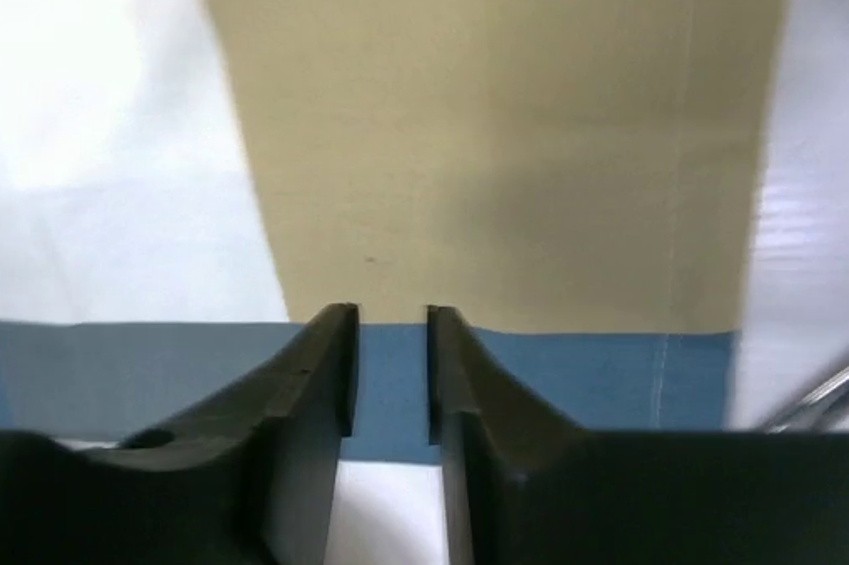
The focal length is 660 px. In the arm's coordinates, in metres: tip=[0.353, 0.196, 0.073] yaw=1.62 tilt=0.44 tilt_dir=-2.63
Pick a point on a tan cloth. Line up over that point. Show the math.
Tan cloth: pixel (499, 49)
Spot straight below the gripper: (438, 214)
Offset right in the picture ≈ 0.015 m
Offset up in the picture ≈ 0.050 m
Picture right, in the arm's axes = (cos(yaw), sin(yaw)) = (cos(1.62), sin(1.62)) = (-0.049, 0.999)
Picture up, in the arm's axes = (-sin(yaw), cos(yaw)) = (-0.999, -0.049)
Move = offset right · picture right + offset up · picture up = 0.015 · (-0.049, 0.999) + 0.050 · (-0.999, -0.049) = (-0.051, 0.013) m
Goal = tip + move = (0.353, 0.196) + (-0.051, 0.013) = (0.302, 0.209) m
Distance to move = √((-0.051)² + 0.013²) = 0.053 m
Lined up before the move (within 0.02 m)? 0.053 ≥ 0.02, so no
